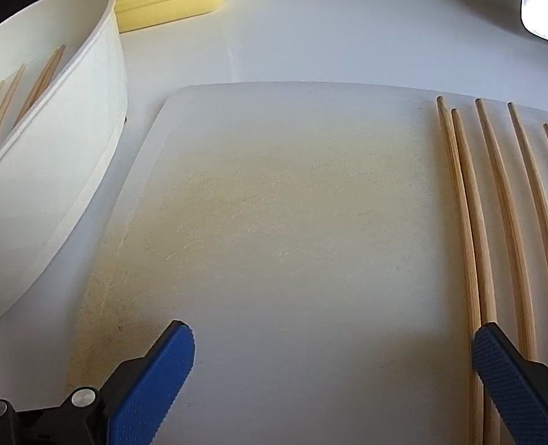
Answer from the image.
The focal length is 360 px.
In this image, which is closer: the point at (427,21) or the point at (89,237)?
The point at (89,237)
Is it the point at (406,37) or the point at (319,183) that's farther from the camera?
The point at (406,37)
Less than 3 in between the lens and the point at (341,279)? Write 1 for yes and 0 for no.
0
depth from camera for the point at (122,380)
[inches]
3.1 in
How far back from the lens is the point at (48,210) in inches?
5.7 in
